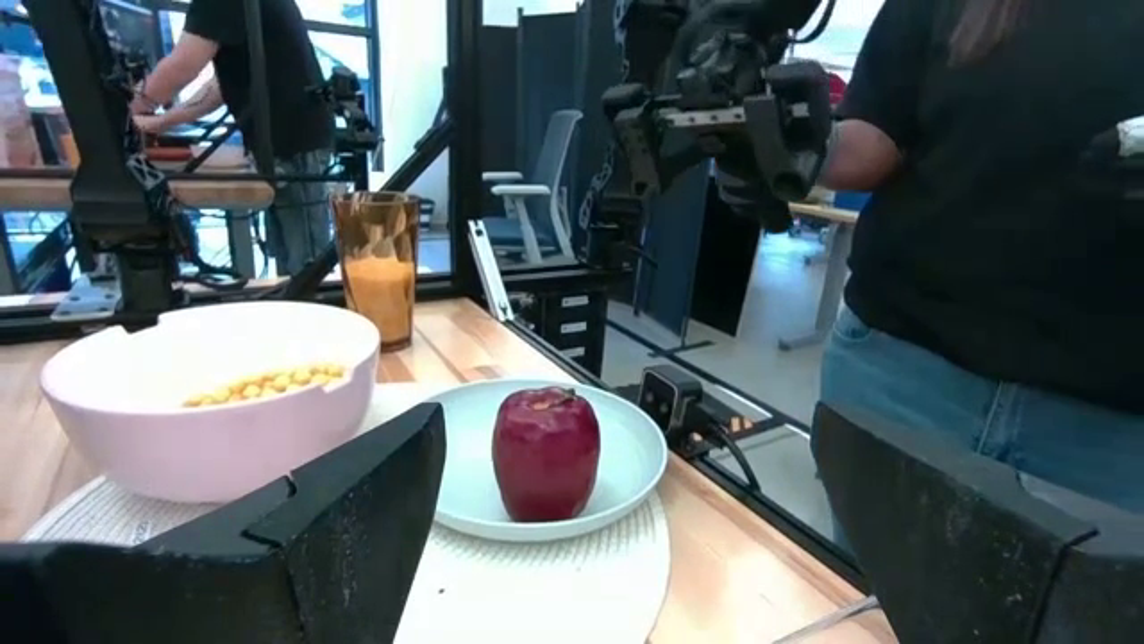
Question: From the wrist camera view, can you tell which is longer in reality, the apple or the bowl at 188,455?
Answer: bowl

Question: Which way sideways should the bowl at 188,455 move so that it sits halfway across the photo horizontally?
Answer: right

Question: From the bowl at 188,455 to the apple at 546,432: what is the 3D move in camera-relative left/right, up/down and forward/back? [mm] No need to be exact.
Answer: right by 192, up by 10, forward by 16

